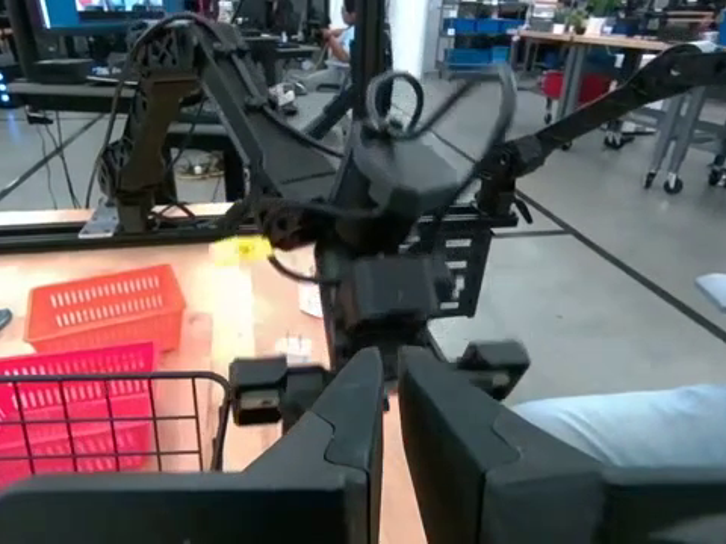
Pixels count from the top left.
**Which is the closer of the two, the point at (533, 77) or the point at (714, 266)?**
point at (714, 266)

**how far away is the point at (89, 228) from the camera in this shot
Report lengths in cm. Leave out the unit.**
75.3

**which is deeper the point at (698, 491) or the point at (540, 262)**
point at (540, 262)

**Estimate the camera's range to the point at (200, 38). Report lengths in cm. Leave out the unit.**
42.3

